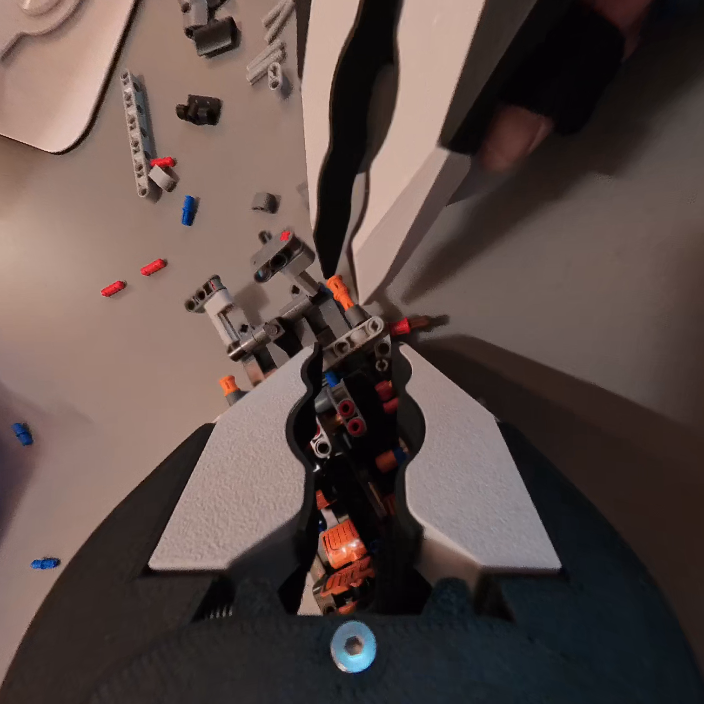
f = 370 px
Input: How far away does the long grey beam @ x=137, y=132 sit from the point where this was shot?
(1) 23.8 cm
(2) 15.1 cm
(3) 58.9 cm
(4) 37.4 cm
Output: (1) 23.8 cm
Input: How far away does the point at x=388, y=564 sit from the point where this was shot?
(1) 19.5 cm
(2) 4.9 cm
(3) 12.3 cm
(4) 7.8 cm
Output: (3) 12.3 cm
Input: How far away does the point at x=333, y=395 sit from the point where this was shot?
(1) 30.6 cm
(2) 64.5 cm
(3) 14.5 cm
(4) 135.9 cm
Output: (3) 14.5 cm
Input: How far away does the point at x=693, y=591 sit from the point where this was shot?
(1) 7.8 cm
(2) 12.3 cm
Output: (2) 12.3 cm
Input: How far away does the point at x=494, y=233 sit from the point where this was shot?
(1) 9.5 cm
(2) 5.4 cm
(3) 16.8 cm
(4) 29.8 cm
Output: (3) 16.8 cm
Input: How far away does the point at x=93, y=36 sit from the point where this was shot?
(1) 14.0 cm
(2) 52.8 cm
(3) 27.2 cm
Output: (3) 27.2 cm
